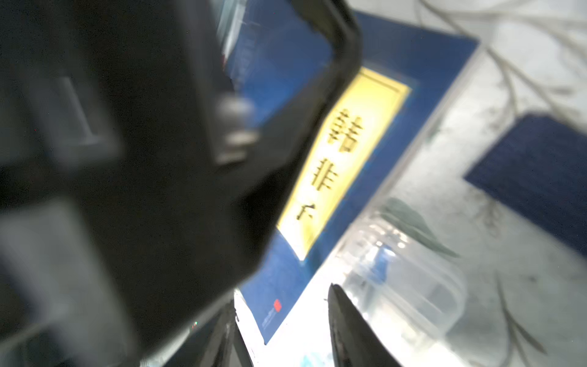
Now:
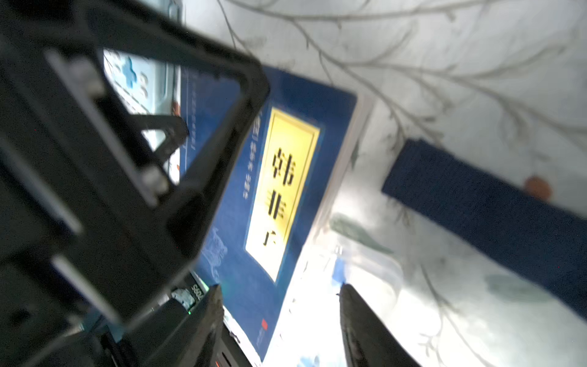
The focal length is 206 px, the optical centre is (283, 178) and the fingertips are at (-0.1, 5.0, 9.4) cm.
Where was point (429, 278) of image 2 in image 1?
[505, 298]
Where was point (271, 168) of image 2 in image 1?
[328, 131]
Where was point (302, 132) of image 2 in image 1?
[384, 89]
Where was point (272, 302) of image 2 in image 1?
[293, 283]
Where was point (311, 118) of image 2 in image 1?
[399, 74]
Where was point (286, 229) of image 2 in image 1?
[331, 204]
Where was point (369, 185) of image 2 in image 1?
[446, 169]
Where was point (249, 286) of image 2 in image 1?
[268, 262]
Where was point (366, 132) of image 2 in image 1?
[459, 102]
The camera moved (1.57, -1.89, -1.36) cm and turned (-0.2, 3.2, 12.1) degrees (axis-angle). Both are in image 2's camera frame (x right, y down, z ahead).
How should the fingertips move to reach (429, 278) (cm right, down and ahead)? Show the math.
Same point in image 1: (505, 298)
Lens distortion: small
With the camera's turn undone = (505, 298) rotated by (0.2, -3.2, -12.1) degrees = (500, 245)
Parallax in x = 500 - 429 = 71 px
Pixels from centre = 500 - 283 = 217 px
Depth = (focal length * move right - pixels from centre * move ahead) / parallax = (206 * 1.57 - 217 * (-1.36)) / 71 = (323.42 - (-295.12)) / 71 = 618.54 / 71 = 8.7 cm
Right of the camera ≈ 6.2 cm
Down from the camera ≈ 3.9 cm
Offset = (right, down, depth) - fingertips = (6.2, 3.9, 8.7) - (-0.1, 5.0, 9.4) = (6.3, -1.1, -0.7) cm
If I closed now, would that point be between the fingertips? no
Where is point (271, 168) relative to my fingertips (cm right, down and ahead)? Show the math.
Same point in image 1: (328, 131)
Lens distortion: small
With the camera's turn undone = (328, 131) rotated by (0.2, -3.2, -12.1) degrees = (305, 124)
Parallax in y = 124 - 168 = -44 px
Pixels from centre = 124 - 178 = -54 px
Depth = (focal length * move down - pixels from centre * move ahead) / parallax = (206 * (-1.89) - (-54) * (-1.36)) / (-44) = (-389.34 - 73.44) / (-44) = -462.78 / (-44) = 10.5 cm
Right of the camera = (x - centre x) * depth / focal length = (271 - 283) * 10.5 / 206 = -0.6 cm
Down from the camera = (y - centre y) * depth / focal length = (168 - 178) * 10.5 / 206 = -0.5 cm
Offset = (right, down, depth) - fingertips = (-0.6, -0.5, 10.5) - (-0.1, 5.0, 9.4) = (-0.5, -5.5, 1.1) cm
If I closed now, would that point be between the fingertips? no
